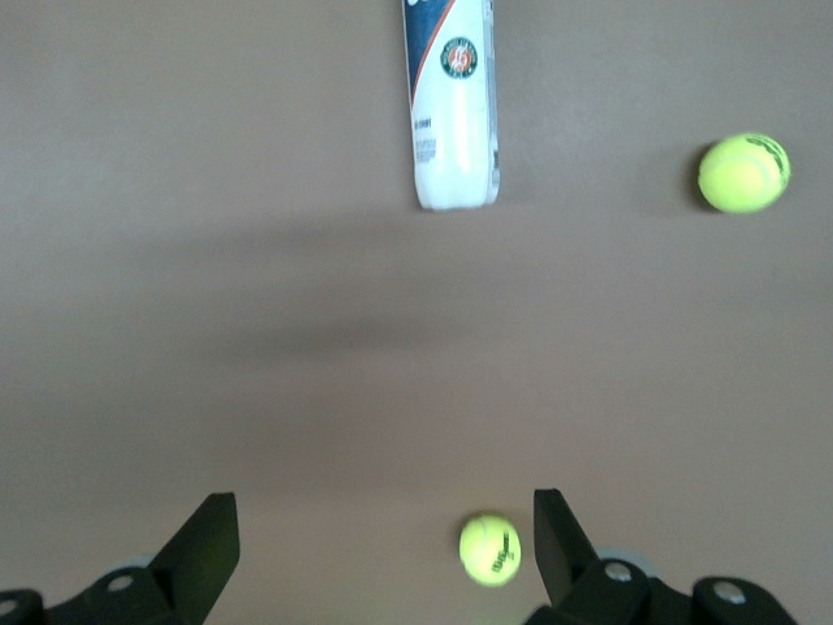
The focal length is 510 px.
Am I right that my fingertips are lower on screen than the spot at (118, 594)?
no
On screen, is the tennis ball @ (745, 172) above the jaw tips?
yes
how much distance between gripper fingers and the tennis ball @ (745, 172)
approx 16.6 inches
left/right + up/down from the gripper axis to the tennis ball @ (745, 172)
right 11.3 inches; up 5.8 inches
